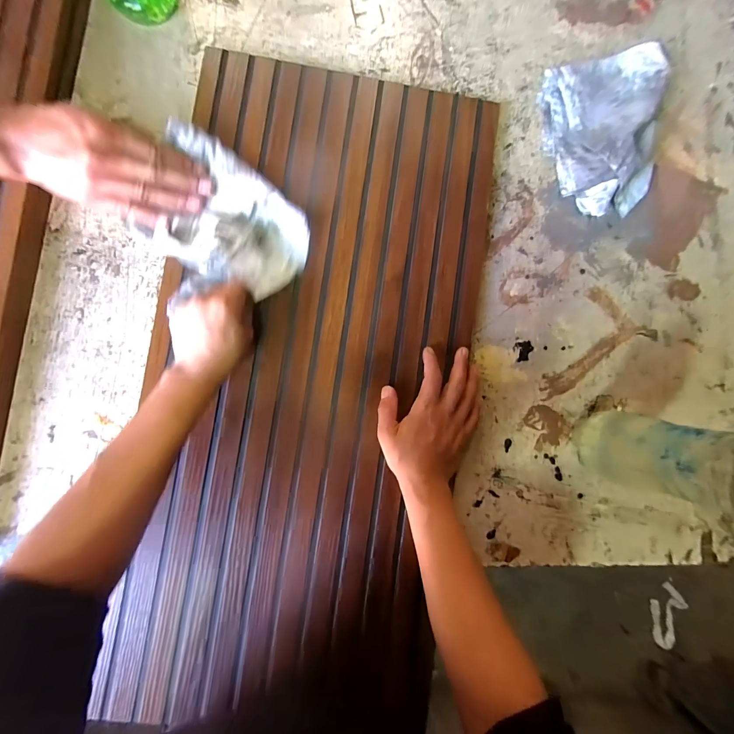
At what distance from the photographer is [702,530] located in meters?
0.427

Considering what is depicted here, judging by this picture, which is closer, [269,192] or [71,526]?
[71,526]

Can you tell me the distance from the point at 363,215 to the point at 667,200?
16.40 inches

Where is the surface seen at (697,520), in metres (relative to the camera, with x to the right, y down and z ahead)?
(0.416, 0.193, 0.425)

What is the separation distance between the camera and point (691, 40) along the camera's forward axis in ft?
1.537

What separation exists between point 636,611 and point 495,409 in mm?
1579

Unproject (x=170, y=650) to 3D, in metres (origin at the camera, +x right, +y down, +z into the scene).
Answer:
(-0.214, 0.308, 0.367)

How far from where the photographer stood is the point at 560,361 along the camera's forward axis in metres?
0.427

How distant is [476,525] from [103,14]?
0.788 meters

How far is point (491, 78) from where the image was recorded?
0.447 meters

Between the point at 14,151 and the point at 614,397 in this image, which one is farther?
the point at 614,397

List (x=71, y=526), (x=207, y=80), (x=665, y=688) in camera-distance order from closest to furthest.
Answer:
(x=71, y=526) → (x=207, y=80) → (x=665, y=688)

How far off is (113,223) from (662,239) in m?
0.694

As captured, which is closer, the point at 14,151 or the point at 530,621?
the point at 14,151

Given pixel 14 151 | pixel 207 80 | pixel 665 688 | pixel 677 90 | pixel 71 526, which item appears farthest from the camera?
pixel 665 688

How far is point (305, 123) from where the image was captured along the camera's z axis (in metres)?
0.414

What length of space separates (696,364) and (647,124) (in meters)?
0.310

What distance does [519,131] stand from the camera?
0.441 meters

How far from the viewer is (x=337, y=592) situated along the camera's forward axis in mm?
381

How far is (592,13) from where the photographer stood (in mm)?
464

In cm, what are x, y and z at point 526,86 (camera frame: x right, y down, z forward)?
(21.2, -37.3, 44.9)

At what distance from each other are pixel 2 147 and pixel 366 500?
0.516 m

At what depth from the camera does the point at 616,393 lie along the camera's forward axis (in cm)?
43.2
